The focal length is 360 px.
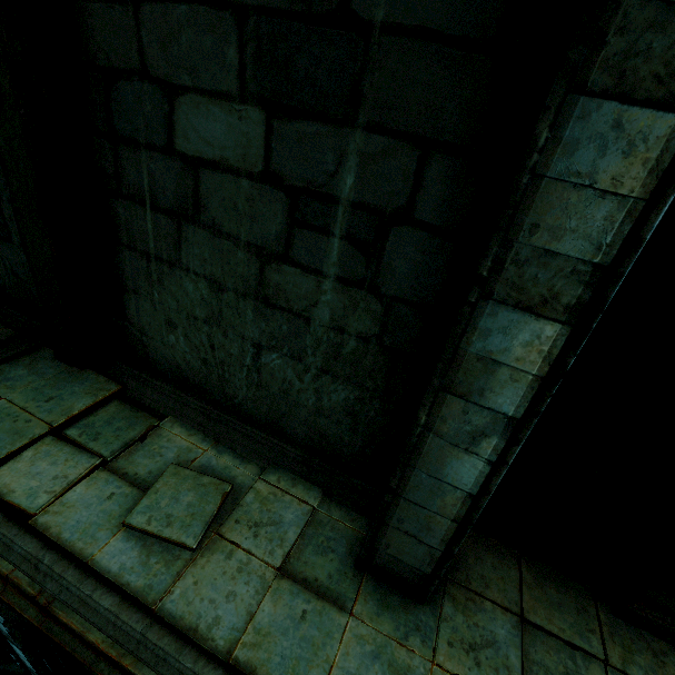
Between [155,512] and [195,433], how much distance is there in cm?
122

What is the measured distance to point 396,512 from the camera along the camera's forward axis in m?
3.25

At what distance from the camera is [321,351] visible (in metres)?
3.96

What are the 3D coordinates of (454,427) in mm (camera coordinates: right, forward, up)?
(907, 2734, -698)

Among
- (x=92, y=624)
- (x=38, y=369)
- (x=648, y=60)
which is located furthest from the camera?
(x=38, y=369)

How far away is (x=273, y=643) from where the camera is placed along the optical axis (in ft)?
9.92

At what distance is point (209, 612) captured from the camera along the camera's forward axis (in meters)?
3.15

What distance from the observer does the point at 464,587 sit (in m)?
3.72

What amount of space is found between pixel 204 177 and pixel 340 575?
14.1 feet

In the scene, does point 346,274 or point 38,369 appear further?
point 38,369

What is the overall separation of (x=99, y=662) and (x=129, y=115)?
16.3 feet

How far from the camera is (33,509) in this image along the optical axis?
357 centimetres

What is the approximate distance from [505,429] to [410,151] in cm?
224

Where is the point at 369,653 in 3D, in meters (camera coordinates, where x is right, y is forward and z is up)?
(0.29, 3.08, -2.79)

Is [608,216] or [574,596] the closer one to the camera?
[608,216]

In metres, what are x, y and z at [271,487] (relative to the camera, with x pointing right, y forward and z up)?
(-0.79, 4.29, -1.82)

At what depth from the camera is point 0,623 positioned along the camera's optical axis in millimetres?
3340

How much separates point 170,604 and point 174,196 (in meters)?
3.99

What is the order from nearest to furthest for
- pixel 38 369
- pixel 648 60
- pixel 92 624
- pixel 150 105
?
pixel 648 60, pixel 92 624, pixel 150 105, pixel 38 369

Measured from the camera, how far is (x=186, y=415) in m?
4.97

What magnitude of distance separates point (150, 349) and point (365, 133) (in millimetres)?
4139

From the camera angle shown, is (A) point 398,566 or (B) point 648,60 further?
(A) point 398,566

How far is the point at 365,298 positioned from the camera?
11.4ft
